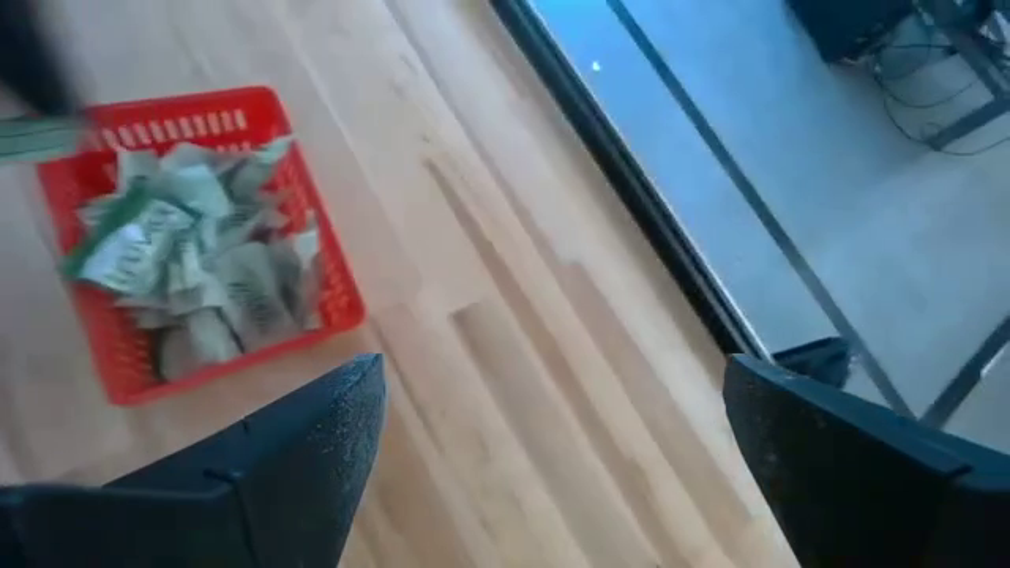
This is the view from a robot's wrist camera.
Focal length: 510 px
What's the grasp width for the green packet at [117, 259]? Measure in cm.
4.7 cm.

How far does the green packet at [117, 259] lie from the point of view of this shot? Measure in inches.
8.9 in.

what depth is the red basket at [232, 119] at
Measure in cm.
29.2 cm.

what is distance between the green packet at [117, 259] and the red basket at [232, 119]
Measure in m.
0.107 m.

